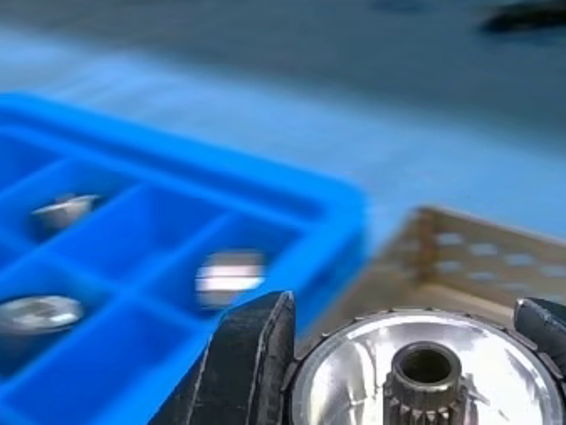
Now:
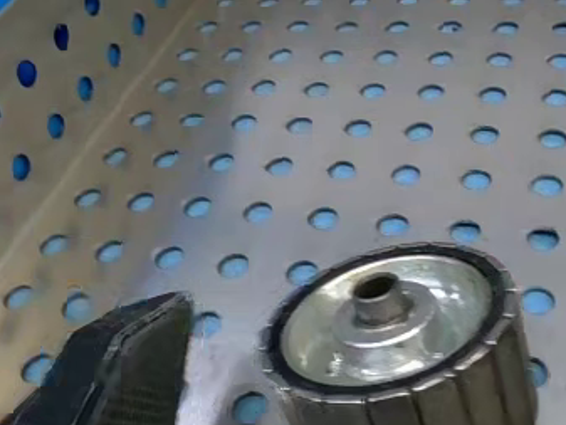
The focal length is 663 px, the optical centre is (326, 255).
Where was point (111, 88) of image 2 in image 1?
hidden
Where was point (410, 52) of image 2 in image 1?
out of view
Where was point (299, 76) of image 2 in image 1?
out of view
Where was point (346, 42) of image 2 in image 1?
out of view
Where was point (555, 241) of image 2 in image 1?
out of view
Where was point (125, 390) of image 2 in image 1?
on the gripper
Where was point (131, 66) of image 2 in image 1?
hidden
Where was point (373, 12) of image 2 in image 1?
hidden
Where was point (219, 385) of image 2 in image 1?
out of view
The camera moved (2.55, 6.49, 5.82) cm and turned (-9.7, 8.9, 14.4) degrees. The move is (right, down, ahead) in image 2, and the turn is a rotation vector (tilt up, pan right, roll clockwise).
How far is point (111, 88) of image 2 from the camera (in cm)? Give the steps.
Same point in image 1: hidden, so can't triangulate
Depth ≈ 17.5 cm
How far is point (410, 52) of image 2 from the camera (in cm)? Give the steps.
Same point in image 1: out of view, so can't triangulate
Depth ≈ 17.3 cm
